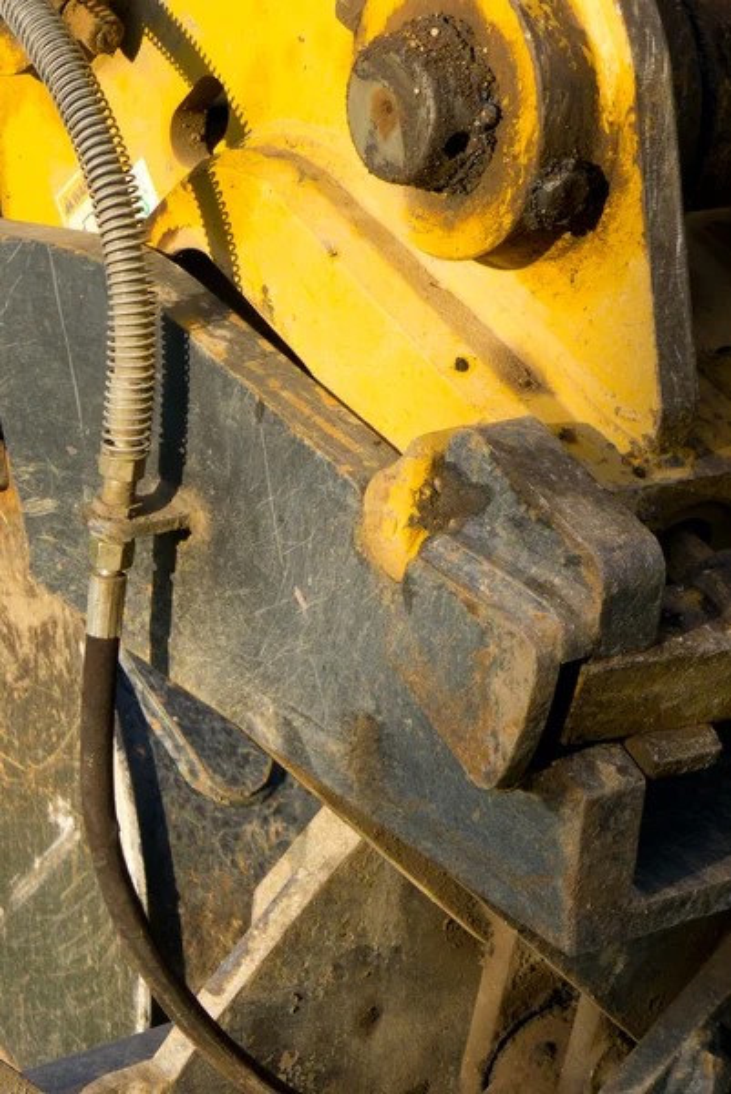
(1) Please tell me how long the bolt hole at pixel [199, 123] is. Use m. Return JSON.
Solution: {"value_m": 0.07}
(2) Is the width of the bolt hole at pixel [199, 123] above 0.08 meters? Return JSON.
Solution: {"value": false}
(3) Work out how far the bolt hole at pixel [199, 123] is from the camera's viewpoint. Use m. Return JSON.
Solution: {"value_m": 1.91}
(4) open gripper how much for the black rubber hose at pixel [124, 885] (m)? Return JSON.
Solution: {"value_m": 0.02}
(5) How about the bolted joint at pixel [425, 106], does it exceed 0.077 meters across? Return JSON.
Solution: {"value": true}
(6) Give me the depth of the black rubber hose at pixel [124, 885]. Use m. Return JSON.
Solution: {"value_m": 1.71}
